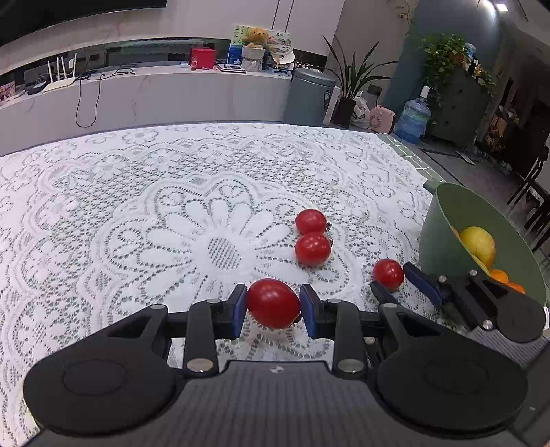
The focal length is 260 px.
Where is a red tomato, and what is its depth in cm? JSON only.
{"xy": [272, 301], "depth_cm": 14.5}
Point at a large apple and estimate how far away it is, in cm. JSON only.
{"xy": [478, 241], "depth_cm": 24.7}
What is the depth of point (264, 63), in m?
1.436
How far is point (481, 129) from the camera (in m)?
3.015
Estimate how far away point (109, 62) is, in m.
1.076
